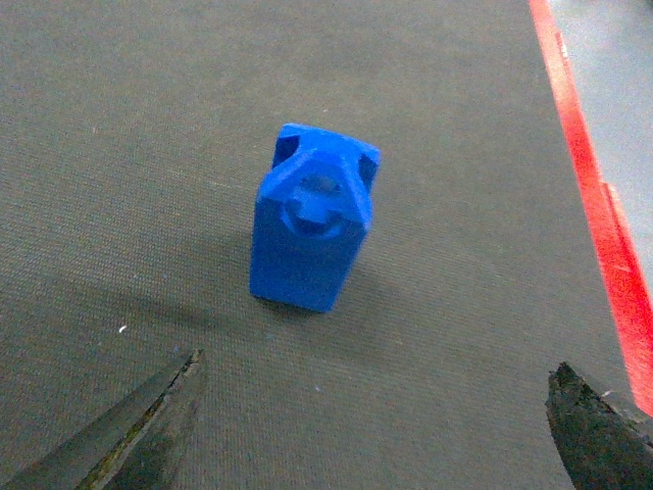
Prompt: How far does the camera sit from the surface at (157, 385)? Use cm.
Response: 8 centimeters

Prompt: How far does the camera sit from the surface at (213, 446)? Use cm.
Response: 18 centimeters

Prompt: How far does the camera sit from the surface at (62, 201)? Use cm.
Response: 23 centimeters

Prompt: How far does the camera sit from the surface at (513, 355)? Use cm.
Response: 23 centimeters

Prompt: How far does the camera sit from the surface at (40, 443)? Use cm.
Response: 17 centimeters

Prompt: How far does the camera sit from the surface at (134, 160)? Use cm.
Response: 25 centimeters

